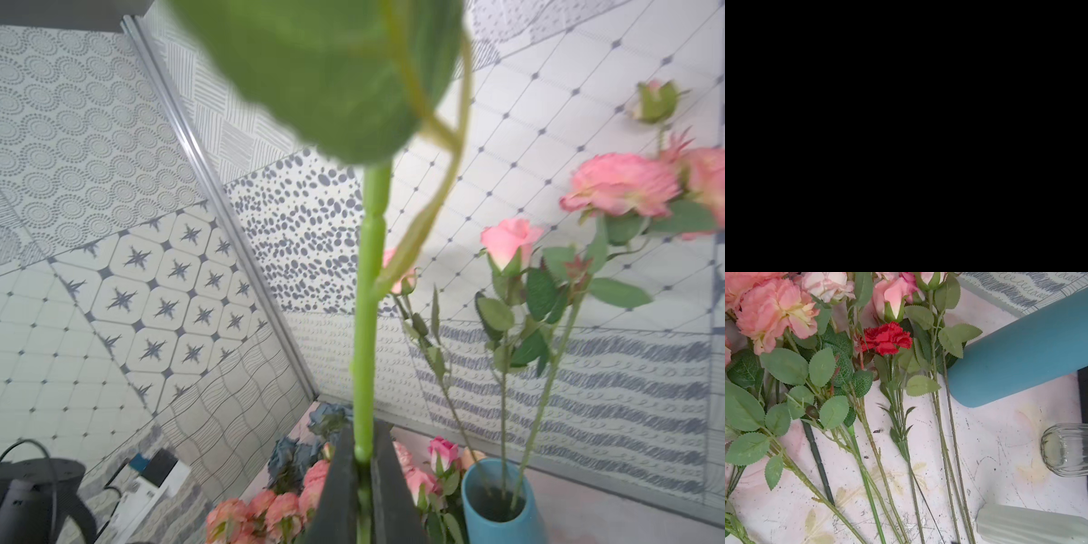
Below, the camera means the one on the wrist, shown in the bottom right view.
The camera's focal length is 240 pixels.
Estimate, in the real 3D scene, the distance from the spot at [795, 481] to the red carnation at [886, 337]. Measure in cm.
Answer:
20.2
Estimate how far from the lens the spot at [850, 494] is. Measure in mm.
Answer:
306
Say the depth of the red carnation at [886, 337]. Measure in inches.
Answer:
12.3
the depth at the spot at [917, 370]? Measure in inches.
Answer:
14.7
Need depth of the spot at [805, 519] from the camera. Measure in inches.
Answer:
10.7
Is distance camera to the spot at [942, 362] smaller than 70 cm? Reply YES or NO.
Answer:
YES
